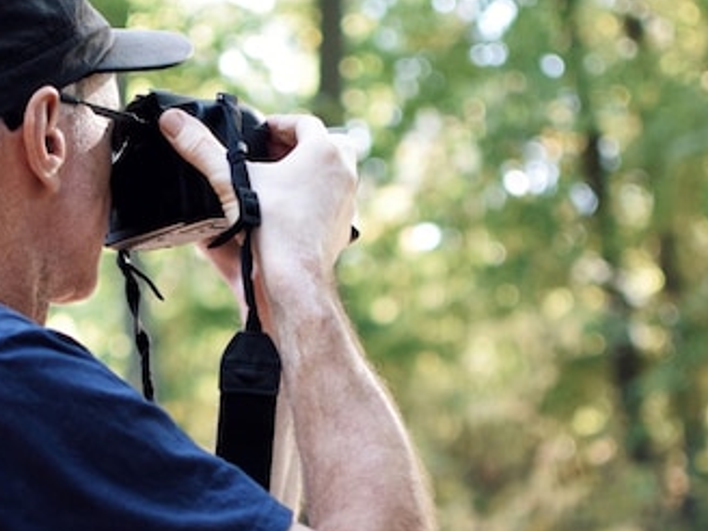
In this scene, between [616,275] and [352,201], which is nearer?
[352,201]

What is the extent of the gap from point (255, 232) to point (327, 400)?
0.26 meters

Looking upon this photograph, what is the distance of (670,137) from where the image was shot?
39.3 ft

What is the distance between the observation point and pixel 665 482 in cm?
1298

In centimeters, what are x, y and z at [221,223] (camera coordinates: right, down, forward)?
(-17, -5, 192)

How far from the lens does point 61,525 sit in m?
1.40

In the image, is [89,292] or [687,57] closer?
[89,292]

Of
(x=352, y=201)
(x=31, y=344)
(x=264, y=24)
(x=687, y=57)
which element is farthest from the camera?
(x=264, y=24)

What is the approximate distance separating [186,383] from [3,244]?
40.7ft

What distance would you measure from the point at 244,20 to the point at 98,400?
13.8m

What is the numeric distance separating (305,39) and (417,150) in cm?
284

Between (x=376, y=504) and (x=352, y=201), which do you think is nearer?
(x=376, y=504)

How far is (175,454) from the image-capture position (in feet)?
4.70

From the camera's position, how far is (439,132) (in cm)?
1433

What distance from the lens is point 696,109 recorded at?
11294 mm

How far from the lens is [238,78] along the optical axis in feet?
46.9

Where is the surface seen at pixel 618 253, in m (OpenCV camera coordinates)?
(2.38, -0.10, 13.68)

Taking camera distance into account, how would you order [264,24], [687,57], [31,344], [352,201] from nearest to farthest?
[31,344], [352,201], [687,57], [264,24]

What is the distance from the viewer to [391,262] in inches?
552

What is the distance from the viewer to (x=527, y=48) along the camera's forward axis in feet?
44.3

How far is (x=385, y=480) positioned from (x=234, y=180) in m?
0.47

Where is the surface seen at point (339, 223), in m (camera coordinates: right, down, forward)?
(-0.02, -0.05, 1.83)

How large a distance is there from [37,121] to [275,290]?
0.33 metres
